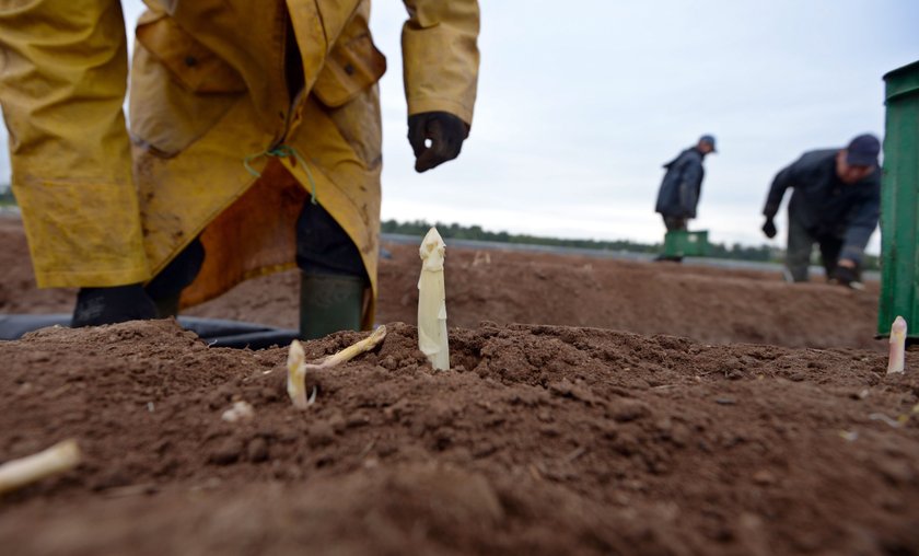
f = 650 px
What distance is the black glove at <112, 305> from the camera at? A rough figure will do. about 5 feet
